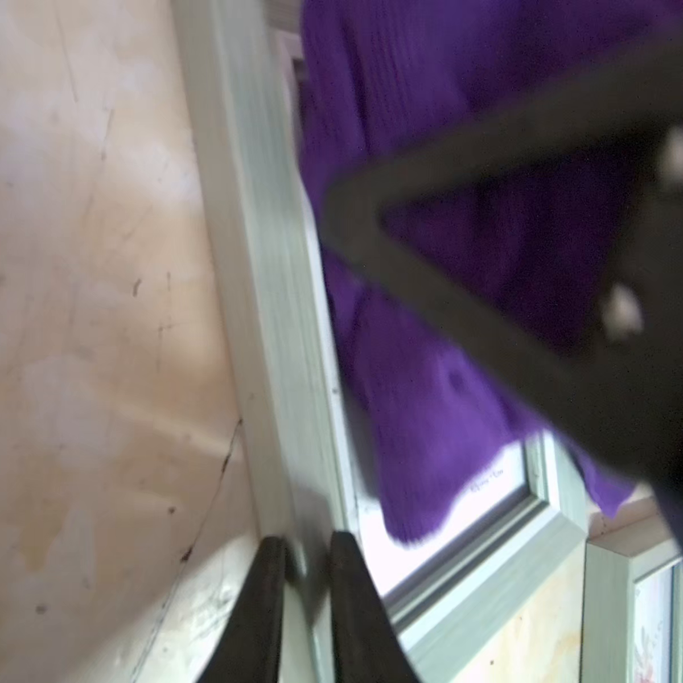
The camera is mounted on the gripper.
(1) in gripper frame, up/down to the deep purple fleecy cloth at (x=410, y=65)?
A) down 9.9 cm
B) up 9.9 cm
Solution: B
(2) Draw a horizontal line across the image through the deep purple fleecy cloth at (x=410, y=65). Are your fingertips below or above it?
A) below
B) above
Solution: A
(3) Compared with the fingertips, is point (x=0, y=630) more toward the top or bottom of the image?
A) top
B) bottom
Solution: B
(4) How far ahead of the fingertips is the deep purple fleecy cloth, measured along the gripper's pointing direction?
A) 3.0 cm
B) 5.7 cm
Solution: A
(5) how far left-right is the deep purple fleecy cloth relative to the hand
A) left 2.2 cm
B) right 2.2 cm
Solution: B
